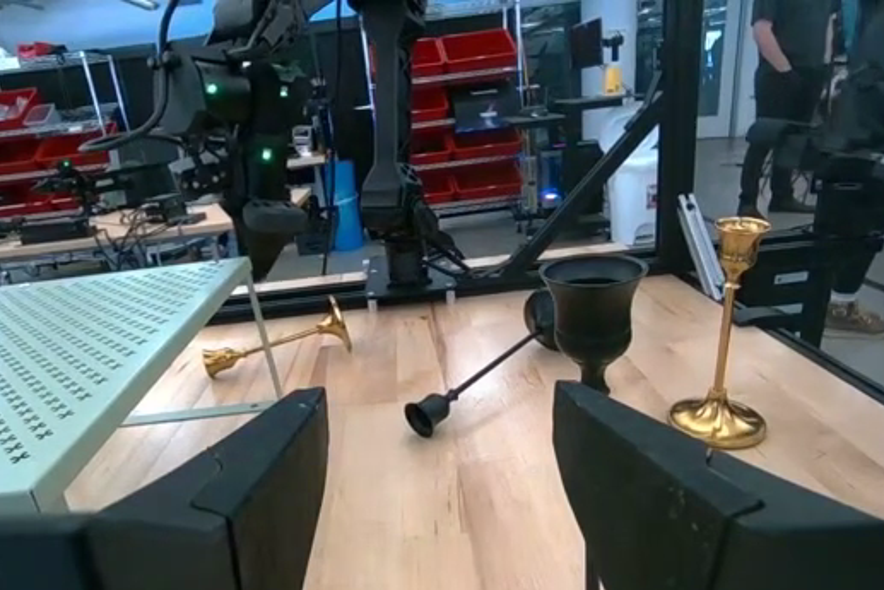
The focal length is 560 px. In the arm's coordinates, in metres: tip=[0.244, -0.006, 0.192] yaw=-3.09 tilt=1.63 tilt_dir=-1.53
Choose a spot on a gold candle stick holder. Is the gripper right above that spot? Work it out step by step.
Gold candle stick holder: pixel (722, 421)
Spot straight below the gripper: below the picture
Error right in the picture ~ 0.218 m
Error up in the picture ~ 0.274 m
Picture right, in the arm's axes = (cos(yaw), sin(yaw)) = (cos(-3.09), sin(-3.09)) = (-0.999, -0.052)
Picture up, in the arm's axes = (-sin(yaw), cos(yaw)) = (0.052, -0.999)
Move = error right * picture right + error up * picture up = 0.218 * (-0.999, -0.052) + 0.274 * (0.052, -0.999) = (-0.204, -0.285) m
Target = tip + move = (0.244, -0.006) + (-0.204, -0.285) = (0.040, -0.291) m
Length of the move = sqrt((-0.204)**2 + (-0.285)**2) = 0.350 m
Lined up (within 0.02 m)? 0.350 >= 0.02, so no
